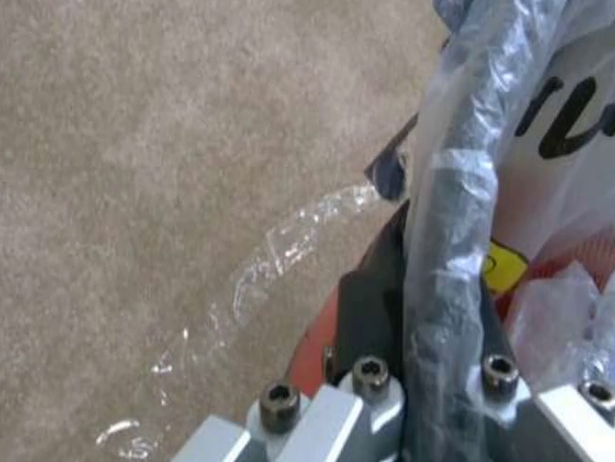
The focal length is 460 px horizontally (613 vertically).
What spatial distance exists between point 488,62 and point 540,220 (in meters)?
0.078

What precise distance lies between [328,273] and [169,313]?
0.542 ft

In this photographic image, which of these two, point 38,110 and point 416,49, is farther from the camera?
point 416,49

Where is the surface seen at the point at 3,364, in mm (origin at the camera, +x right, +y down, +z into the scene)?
(-245, 82, 397)

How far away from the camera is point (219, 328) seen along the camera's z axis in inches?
17.79

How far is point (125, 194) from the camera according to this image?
0.482m

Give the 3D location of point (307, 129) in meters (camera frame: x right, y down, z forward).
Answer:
(0.002, -0.094, 0.576)

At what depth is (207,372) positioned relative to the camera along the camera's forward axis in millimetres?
433

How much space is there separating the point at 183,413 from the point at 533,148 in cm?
35.6

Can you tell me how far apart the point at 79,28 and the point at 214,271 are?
262 millimetres

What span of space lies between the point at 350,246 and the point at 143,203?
221mm

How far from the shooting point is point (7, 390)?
0.390 metres

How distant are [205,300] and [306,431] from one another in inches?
15.44

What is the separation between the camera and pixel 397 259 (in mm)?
125

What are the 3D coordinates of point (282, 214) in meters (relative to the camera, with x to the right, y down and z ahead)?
(-0.026, -0.013, 0.520)

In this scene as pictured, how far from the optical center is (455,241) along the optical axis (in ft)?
0.316

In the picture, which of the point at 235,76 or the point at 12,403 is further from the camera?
the point at 235,76

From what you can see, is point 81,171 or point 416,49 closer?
point 81,171

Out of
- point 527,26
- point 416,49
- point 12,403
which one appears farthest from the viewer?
point 416,49

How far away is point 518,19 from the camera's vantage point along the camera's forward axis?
10.3 cm

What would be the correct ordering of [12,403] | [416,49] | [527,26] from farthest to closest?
[416,49] → [12,403] → [527,26]

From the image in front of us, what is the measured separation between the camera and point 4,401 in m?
0.386

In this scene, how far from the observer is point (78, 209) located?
18.27 inches
